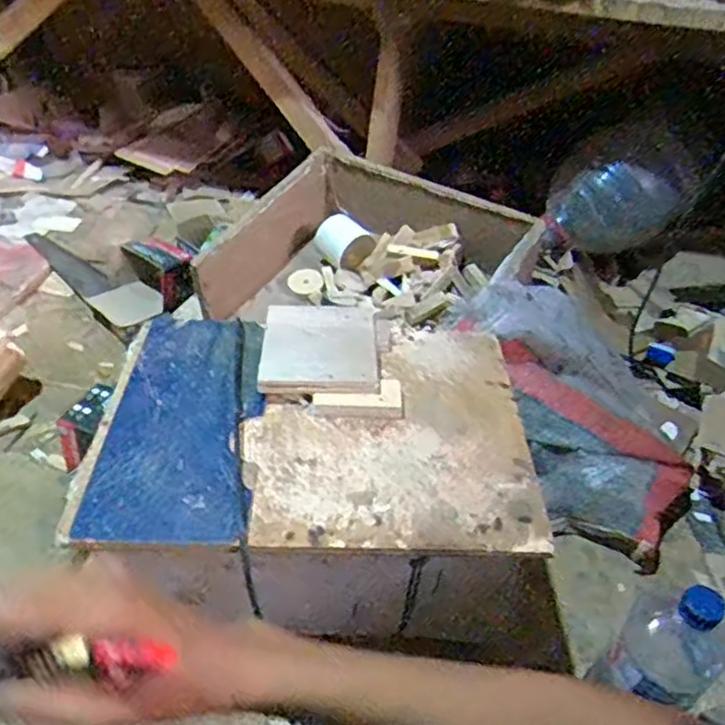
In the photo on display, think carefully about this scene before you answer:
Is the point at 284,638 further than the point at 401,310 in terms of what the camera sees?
No

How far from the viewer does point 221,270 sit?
3.704 ft

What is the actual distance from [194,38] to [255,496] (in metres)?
1.282

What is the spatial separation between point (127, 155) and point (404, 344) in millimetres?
1170

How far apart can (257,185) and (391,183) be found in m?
0.595

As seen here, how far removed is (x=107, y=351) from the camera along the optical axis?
1184mm

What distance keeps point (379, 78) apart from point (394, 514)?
969mm

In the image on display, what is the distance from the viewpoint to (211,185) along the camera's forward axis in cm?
174.2

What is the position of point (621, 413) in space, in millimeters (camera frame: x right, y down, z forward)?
(380, 75, 1001)

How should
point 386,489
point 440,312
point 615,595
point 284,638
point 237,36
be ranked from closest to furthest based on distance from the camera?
point 284,638, point 386,489, point 615,595, point 440,312, point 237,36

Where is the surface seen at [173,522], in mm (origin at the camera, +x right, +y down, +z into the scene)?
(-172, 145, 621)

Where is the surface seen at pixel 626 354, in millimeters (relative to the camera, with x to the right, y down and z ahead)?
(458, -13, 1185)

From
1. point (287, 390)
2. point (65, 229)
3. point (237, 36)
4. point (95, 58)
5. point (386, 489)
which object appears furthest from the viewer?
point (95, 58)

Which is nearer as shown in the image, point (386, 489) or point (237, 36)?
point (386, 489)

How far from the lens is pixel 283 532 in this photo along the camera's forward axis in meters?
0.622

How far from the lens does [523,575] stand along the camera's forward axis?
752mm

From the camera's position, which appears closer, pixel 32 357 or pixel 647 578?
pixel 647 578

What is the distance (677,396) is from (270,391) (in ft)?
2.462

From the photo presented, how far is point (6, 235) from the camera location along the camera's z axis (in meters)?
1.397

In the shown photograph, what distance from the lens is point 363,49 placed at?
1.273 meters

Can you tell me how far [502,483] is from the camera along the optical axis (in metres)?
0.677

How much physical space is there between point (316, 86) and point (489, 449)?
1.010m

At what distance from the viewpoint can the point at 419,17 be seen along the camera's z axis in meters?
1.163
